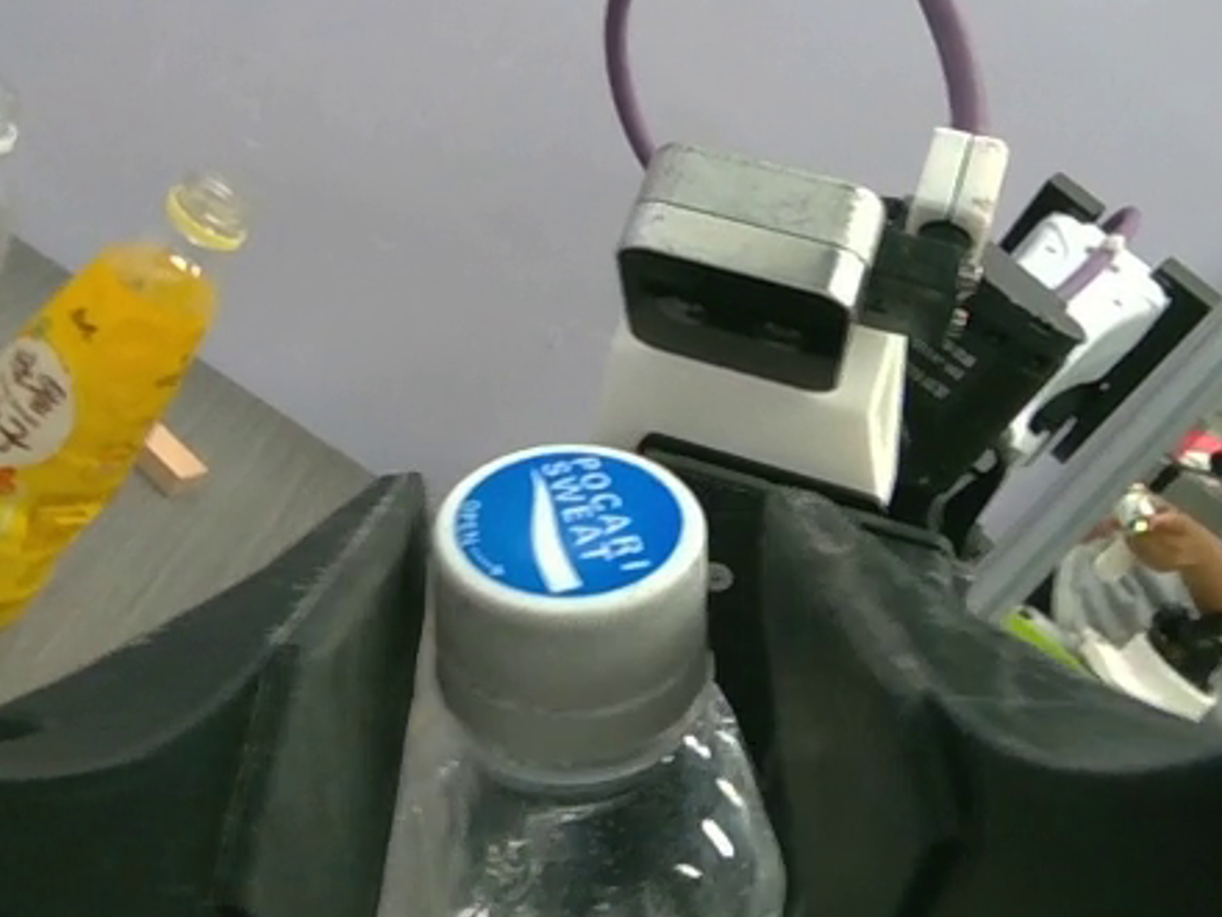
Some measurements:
(1) Under the convention that brightness falls off with distance from the lens in a depth image, which object shows up more brightly, the yellow bottle at [18, 479] or the white-and-blue cap at [565, 532]?
Solution: the white-and-blue cap
(2) From a fixed spot the same distance from both, which of the white-and-blue cap at [565, 532] or the yellow bottle at [18, 479] would need more zoom to fill the frame?
Solution: the white-and-blue cap
(3) For someone facing the lens head-on, which arm, right or left, could reach the yellow bottle at [18, 479] without crossing their body?
Solution: right
(4) Suppose one were moved onto the camera's line of sight to the other, both keeping their distances. Which of the yellow bottle at [18, 479] or the white-and-blue cap at [565, 532] would do the blocking?
Solution: the white-and-blue cap
(5) On the horizontal interval spanning the centers of the white-and-blue cap at [565, 532] and the yellow bottle at [18, 479], which end, left or right, is the yellow bottle at [18, 479] at?
Solution: left
